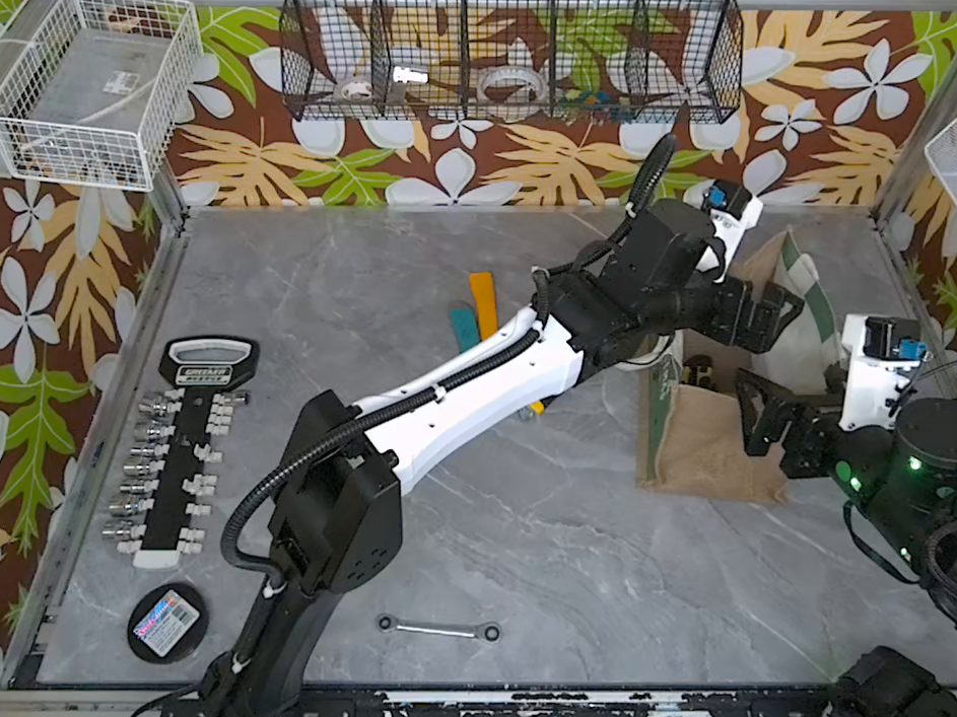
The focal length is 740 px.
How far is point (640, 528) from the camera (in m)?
0.90
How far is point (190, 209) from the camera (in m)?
1.25
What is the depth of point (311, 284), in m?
1.13
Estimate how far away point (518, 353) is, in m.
0.56
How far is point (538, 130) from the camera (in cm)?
113.7
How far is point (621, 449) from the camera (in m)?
0.97
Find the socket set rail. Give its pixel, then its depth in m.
(151, 517), 0.896 m
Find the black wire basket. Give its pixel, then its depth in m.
(571, 37), 0.979 m
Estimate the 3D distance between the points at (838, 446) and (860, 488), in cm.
3.6
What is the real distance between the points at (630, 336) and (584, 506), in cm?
38.9
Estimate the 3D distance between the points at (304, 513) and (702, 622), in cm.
52.0
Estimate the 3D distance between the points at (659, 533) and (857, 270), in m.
0.55
